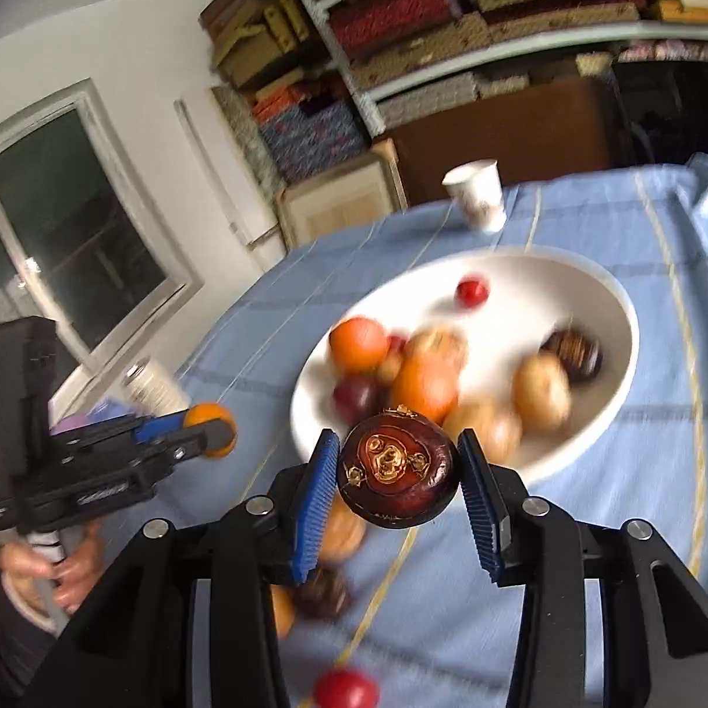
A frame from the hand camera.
Side to side, the width of the dark brown fruit at pixel <398, 464> is about 4 cm.
Between the dark brown fruit at pixel <398, 464> and the paper cup, the greater distance from the camera belongs to the paper cup.
As far as I can tell, the red fruit at pixel <473, 291> is 30 cm from the camera.
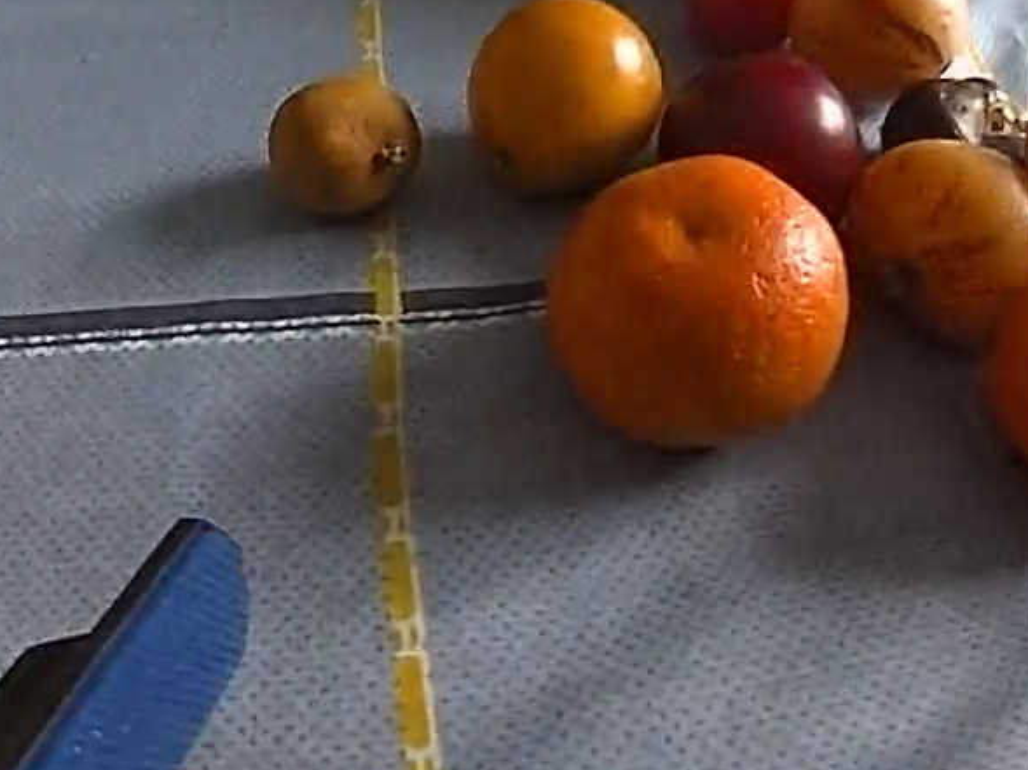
Side to side, the width of the orange fruit at pixel <693, 294> is about 5 cm.
As far as I can tell, the orange fruit at pixel <693, 294> is 15 cm from the camera.
